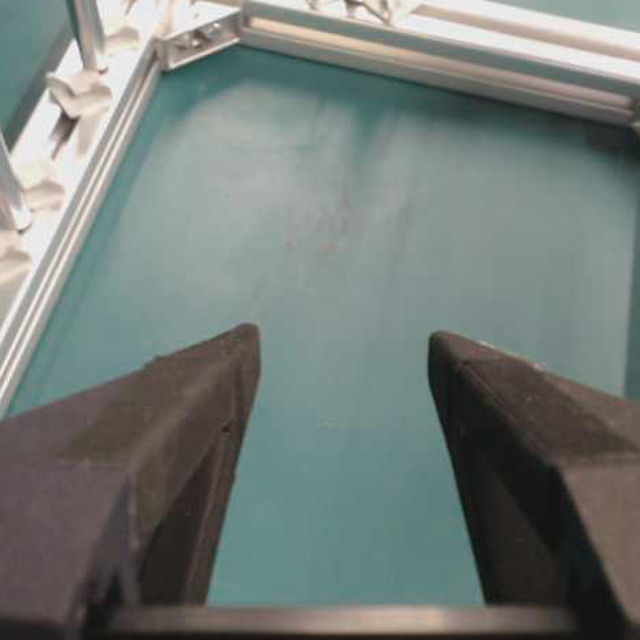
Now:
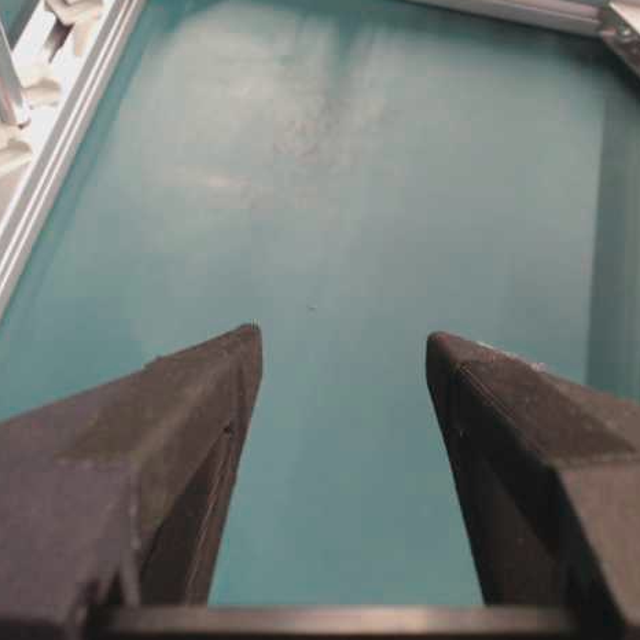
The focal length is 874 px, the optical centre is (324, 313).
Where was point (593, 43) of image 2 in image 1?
[626, 134]
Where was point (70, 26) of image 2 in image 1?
[76, 119]
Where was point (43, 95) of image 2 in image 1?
[45, 197]
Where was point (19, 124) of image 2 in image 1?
[19, 229]
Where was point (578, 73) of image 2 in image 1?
[610, 166]
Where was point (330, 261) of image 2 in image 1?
[346, 375]
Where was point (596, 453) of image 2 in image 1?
on the gripper
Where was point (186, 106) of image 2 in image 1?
[196, 200]
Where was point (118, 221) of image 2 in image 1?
[122, 328]
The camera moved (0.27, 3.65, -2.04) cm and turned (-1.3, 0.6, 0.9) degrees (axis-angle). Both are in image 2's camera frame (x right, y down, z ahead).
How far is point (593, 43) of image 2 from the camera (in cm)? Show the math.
Match in image 1: (626, 134)
Lens distortion: small
With the camera's turn undone = (626, 134) rotated by (1.3, -0.6, -0.9) degrees = (614, 109)
Parallax in y = 109 - 43 = 66 px
Pixels from centre = 109 - 313 = -204 px
Depth = (focal length * move down - pixels from centre * move ahead) / parallax = (874 * 3.65 - (-204) * (-2.04)) / 66 = (3190.1 - 416.16) / 66 = 2773.94 / 66 = 42.0 cm
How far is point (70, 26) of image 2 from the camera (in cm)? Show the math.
Match in image 1: (76, 119)
Lens distortion: small
With the camera's turn undone = (76, 119) rotated by (1.3, -0.6, -0.9) degrees = (62, 101)
Parallax in y = 101 - 26 = 75 px
Pixels from centre = 101 - 313 = -212 px
Depth = (focal length * move down - pixels from centre * move ahead) / parallax = (874 * 3.65 - (-212) * (-2.04)) / 75 = (3190.1 - 432.48) / 75 = 2757.62 / 75 = 36.8 cm
